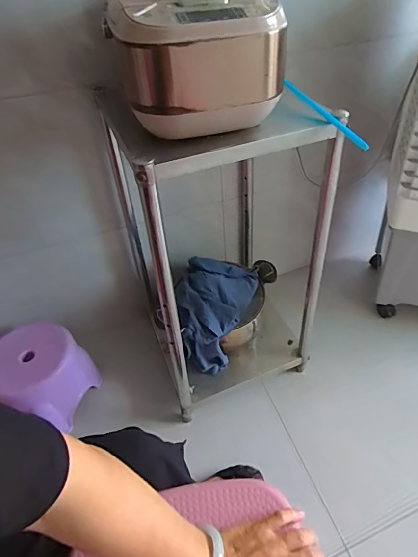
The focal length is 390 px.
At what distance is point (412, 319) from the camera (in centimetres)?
133.5

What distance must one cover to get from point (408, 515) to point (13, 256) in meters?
1.200

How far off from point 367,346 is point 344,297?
0.177m

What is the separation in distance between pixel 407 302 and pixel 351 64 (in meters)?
0.772

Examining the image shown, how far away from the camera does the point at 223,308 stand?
42.87 inches

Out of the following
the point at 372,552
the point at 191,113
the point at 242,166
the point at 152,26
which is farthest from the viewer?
the point at 242,166

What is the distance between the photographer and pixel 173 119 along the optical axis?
1.844 feet

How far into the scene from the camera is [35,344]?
113.4cm

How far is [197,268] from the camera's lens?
1.180 meters

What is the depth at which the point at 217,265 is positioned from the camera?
120.9cm

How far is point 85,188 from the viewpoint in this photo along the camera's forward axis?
106.9 cm

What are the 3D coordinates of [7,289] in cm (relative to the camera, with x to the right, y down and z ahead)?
(-59.7, 2.0, 120.8)

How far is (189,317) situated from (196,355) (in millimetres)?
122

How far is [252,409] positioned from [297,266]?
0.601 meters

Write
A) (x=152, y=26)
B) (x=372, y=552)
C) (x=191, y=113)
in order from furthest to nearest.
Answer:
(x=372, y=552) → (x=191, y=113) → (x=152, y=26)

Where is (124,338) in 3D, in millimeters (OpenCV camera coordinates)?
(-286, 189, 1404)

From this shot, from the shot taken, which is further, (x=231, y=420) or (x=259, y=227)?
(x=259, y=227)

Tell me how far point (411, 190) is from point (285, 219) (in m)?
0.490

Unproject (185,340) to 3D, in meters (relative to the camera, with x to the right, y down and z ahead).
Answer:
(-0.059, 0.150, 1.064)

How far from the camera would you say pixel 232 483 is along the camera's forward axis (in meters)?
0.585

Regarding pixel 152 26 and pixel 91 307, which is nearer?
pixel 152 26

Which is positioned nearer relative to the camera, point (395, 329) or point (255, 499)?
point (255, 499)

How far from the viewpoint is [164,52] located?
0.497 metres
